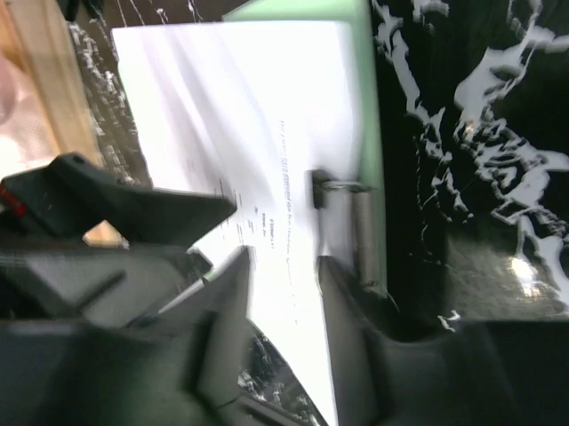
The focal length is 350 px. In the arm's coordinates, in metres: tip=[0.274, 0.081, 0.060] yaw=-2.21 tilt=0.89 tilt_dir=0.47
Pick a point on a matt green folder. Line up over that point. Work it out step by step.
Matt green folder: pixel (354, 13)
Spot straight below the gripper: (353, 223)
Offset right in the image ≈ -0.006 m
Offset up in the image ≈ 0.092 m
Image right, in the arm's axes = (cos(yaw), sin(yaw)) = (cos(-2.21), sin(-2.21)) = (-0.597, -0.803)
Image up, in the arm's axes = (-sin(yaw), cos(yaw)) = (0.803, -0.597)
Move = offset right · image right + offset up · image up = -0.006 · (-0.597, -0.803) + 0.092 · (0.803, -0.597) = (0.077, -0.050) m
Target = tip + move = (0.274, 0.081) + (0.077, -0.050) = (0.351, 0.031) m
Distance to move = √(0.077² + (-0.050)²) = 0.092 m
Lined up before the move (within 0.02 m)? 0.092 ≥ 0.02, so no
